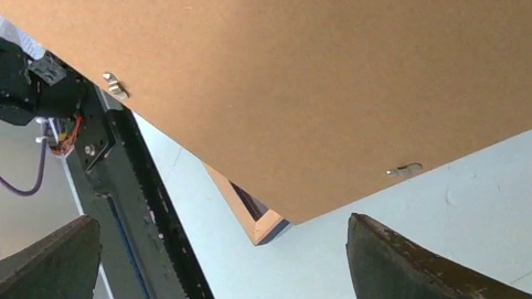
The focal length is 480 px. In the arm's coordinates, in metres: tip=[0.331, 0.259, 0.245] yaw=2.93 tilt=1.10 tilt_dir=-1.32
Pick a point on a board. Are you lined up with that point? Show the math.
Board: at (327, 23)
Where the gripper would land if it went straight down: (446, 203)
Offset right in the picture ~ -0.023 m
Offset up in the picture ~ 0.098 m
Picture right, in the arm's axes = (cos(yaw), sin(yaw)) = (cos(2.93), sin(2.93)) = (-0.978, 0.210)
Picture up, in the arm's axes = (-sin(yaw), cos(yaw)) = (-0.210, -0.978)
Move = offset right * picture right + offset up * picture up = -0.023 * (-0.978, 0.210) + 0.098 * (-0.210, -0.978) = (0.002, -0.101) m
Goal = tip + move = (0.331, 0.259) + (0.002, -0.101) = (0.333, 0.158) m
Distance to move = sqrt(0.002**2 + (-0.101)**2) = 0.101 m
Lined up (within 0.02 m)? 0.101 >= 0.02, so no
